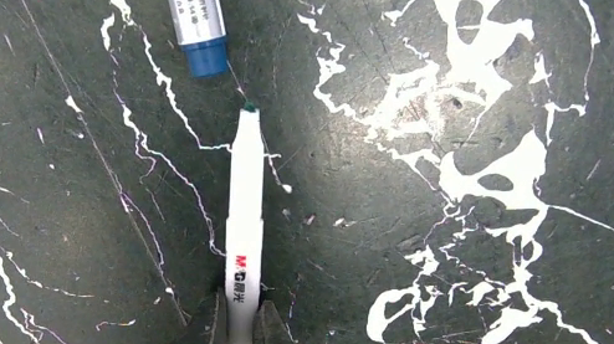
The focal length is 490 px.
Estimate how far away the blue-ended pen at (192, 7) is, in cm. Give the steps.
Real span ≈ 1.0 cm
Edges: (171, 12), (218, 2)
Apparent span = √((218 - 171)² + (12 - 2)²) = 48 px
Distance from the camera = focal length · real span / apparent span = 490 · 1.0 / 48 = 10.2 cm
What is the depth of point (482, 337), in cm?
15.5
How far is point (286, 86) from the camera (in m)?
0.119
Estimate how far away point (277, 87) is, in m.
0.119
